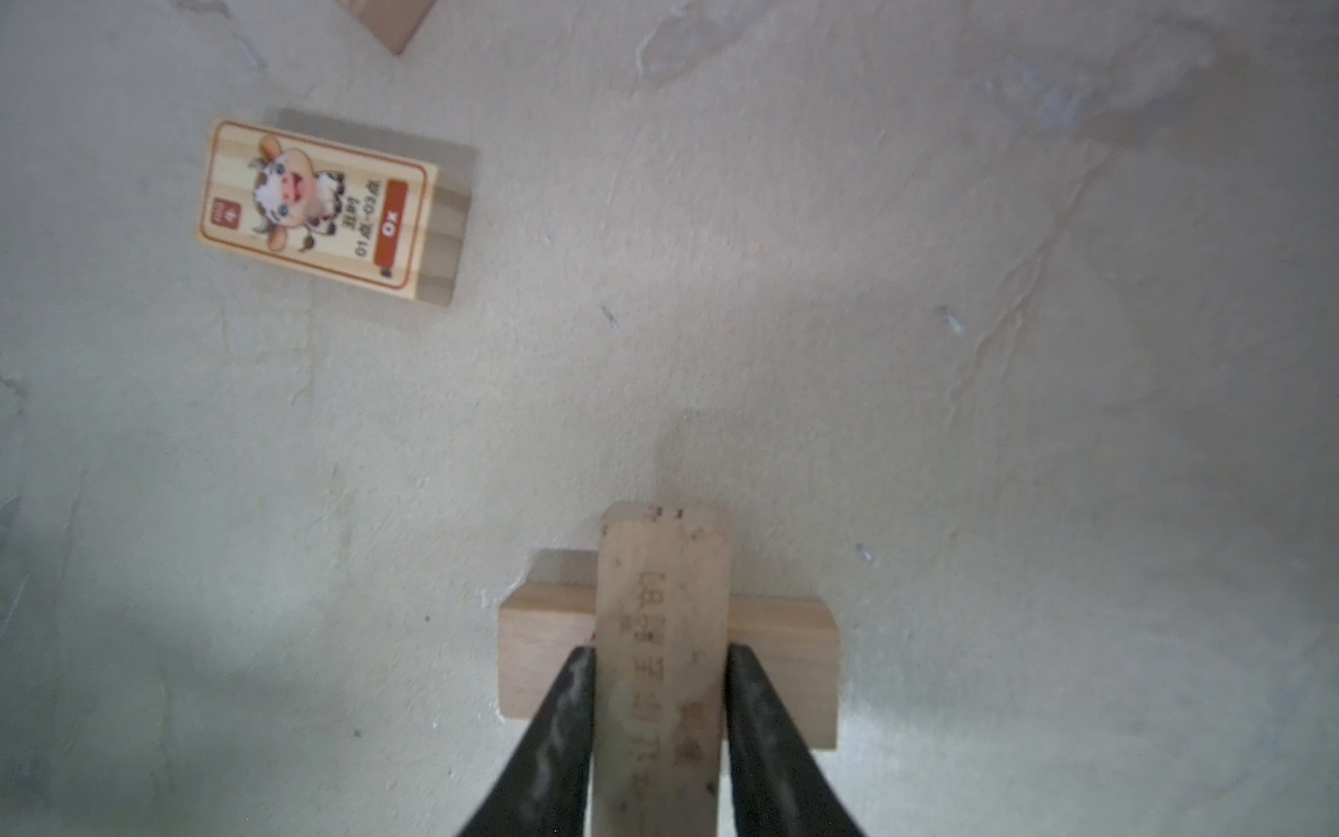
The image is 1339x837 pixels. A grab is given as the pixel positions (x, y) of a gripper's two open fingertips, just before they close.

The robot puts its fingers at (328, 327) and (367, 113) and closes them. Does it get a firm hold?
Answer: Yes

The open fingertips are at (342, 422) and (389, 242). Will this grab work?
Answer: No

